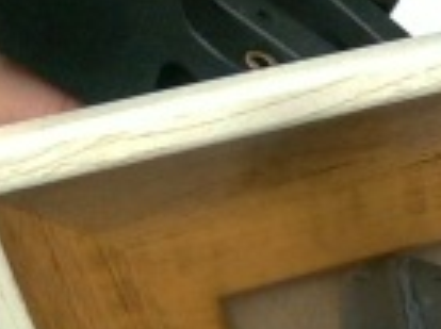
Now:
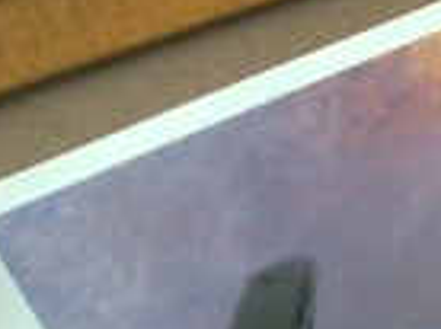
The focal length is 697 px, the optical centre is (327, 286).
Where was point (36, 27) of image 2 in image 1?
out of view
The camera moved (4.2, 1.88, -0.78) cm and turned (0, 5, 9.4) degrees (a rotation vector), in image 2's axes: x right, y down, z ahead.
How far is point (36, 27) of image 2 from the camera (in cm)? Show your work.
Match in image 1: out of view, so can't triangulate
Depth ≈ 9.4 cm
